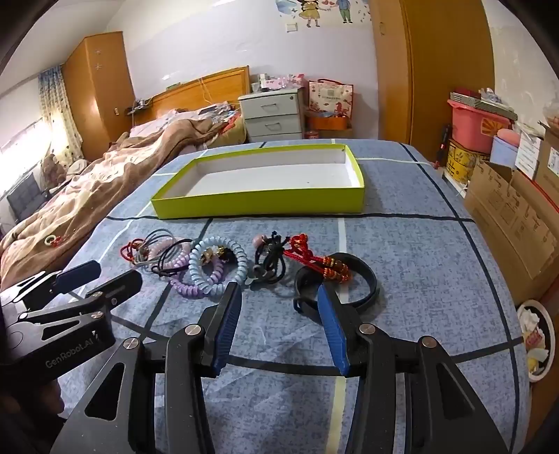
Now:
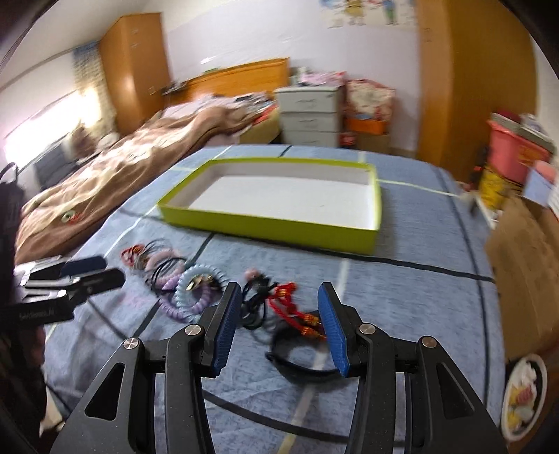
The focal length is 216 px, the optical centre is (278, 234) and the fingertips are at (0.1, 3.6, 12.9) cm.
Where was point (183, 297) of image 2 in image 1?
[198, 269]
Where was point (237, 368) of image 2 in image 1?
[267, 326]
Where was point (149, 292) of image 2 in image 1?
[156, 280]
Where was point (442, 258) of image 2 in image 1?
[424, 208]
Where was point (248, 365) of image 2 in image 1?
[277, 320]
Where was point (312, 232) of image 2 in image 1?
[305, 199]
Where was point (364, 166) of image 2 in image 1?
[339, 146]
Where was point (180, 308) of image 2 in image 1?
[196, 281]
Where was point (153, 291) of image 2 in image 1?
[162, 276]
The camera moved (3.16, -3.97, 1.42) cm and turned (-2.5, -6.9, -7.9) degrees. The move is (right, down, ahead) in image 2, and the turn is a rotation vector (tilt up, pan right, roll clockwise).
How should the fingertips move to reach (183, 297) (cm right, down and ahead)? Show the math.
Match in image 1: (198, 269)
Lens distortion: too large to triangulate
Depth by eye ~ 16.8 cm
Right of the camera ~ -8.2 cm
Down from the camera ~ 5.4 cm
Offset = (right, down, depth) - fingertips = (-8.2, 5.4, 16.8) - (0.1, 3.6, 12.9) = (-8.3, 1.8, 3.9) cm
Would closing now pinch that exact spot? no
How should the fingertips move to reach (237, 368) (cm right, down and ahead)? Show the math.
Match in image 1: (267, 326)
Lens distortion: too large to triangulate
Depth by eye ~ 13.5 cm
Right of the camera ~ -3.0 cm
Down from the camera ~ 9.9 cm
Offset = (right, down, depth) - fingertips = (-3.0, 9.9, 13.5) - (0.1, 3.6, 12.9) = (-3.1, 6.3, 0.6) cm
Would closing now pinch that exact spot? no
